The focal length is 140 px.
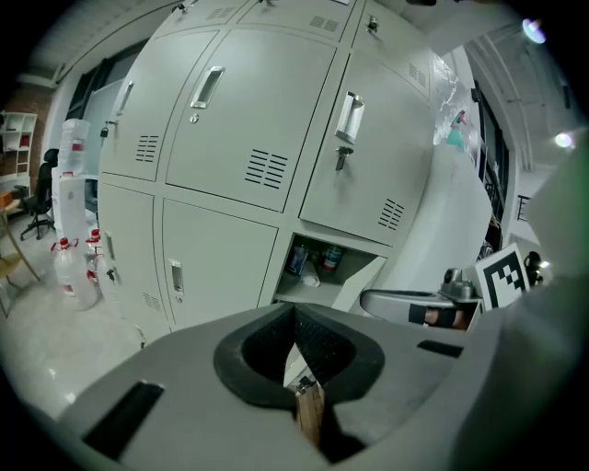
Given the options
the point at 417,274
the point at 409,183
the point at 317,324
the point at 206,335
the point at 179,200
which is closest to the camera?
the point at 206,335

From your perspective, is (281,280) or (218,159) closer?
(218,159)

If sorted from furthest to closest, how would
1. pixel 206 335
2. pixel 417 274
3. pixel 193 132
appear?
pixel 417 274, pixel 193 132, pixel 206 335

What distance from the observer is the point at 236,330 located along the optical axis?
0.06 meters

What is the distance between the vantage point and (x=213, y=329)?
6.1cm

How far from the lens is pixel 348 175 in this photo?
24.0 cm

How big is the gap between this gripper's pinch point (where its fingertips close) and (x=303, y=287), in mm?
374

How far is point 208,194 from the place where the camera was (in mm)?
238

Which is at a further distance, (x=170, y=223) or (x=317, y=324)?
(x=170, y=223)

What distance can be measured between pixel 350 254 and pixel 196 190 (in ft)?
1.78

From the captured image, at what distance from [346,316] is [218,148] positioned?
0.30 m

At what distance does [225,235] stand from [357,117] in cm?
34.8

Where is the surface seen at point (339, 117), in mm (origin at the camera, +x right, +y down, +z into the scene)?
(83, -217, 205)

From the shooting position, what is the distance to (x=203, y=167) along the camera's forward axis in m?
0.22

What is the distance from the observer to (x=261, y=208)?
256mm

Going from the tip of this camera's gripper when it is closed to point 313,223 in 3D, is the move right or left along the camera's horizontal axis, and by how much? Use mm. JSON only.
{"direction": "right", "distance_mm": 31}

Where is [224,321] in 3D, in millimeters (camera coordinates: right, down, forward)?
(-43, 53, 72)

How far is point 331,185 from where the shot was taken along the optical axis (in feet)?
0.80

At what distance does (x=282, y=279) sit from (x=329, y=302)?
0.574 ft

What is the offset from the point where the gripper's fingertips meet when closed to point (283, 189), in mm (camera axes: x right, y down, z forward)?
(-26, -138, 139)

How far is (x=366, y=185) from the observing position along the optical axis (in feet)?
0.82

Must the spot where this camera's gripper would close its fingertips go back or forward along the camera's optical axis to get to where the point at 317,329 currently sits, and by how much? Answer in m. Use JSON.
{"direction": "back", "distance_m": 0.033}

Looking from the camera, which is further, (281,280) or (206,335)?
(281,280)

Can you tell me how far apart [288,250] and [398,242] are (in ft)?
0.92

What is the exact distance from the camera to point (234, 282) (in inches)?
11.87

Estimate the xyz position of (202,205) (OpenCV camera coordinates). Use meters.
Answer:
(-0.179, -0.057, 0.243)

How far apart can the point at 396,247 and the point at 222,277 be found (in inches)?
17.17
